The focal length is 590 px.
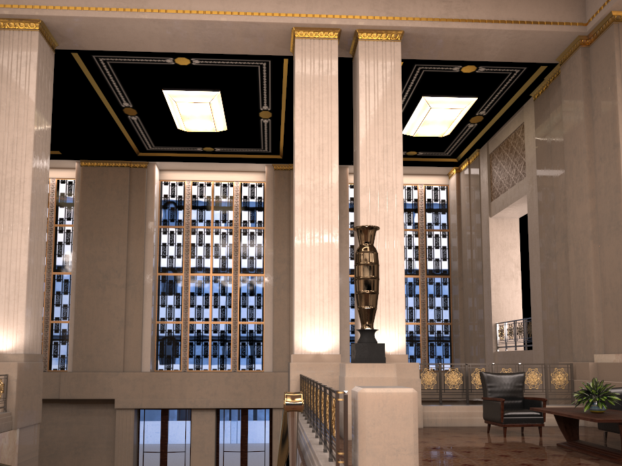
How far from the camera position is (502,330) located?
46.2 feet

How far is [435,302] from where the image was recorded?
16.7m

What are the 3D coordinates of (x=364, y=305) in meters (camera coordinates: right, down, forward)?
(0.70, 0.96, 7.80)

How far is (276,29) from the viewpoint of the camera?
10081mm

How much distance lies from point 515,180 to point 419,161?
377 centimetres

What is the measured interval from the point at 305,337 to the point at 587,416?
4.30 m

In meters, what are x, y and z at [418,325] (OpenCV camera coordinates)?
(3.01, 2.60, 16.56)

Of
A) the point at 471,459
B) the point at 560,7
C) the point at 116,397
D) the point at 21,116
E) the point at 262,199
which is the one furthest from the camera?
the point at 262,199

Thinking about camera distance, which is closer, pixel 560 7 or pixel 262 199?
pixel 560 7

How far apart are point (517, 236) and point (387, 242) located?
643 cm

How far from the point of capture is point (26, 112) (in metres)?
9.47

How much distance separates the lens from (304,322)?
906 centimetres

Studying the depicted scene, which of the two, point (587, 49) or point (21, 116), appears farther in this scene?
point (587, 49)

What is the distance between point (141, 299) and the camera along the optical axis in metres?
15.6

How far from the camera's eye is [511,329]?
43.4 feet

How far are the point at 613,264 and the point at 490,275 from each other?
518cm

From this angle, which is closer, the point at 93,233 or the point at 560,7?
the point at 560,7

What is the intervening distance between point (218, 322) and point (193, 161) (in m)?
4.41

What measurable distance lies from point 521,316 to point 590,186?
516 centimetres

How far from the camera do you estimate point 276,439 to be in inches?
581

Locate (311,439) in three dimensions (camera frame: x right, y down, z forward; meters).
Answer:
(0.01, 1.92, 5.37)

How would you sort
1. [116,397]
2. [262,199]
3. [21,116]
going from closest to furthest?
[21,116], [116,397], [262,199]

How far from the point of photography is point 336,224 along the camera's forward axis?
30.9 feet
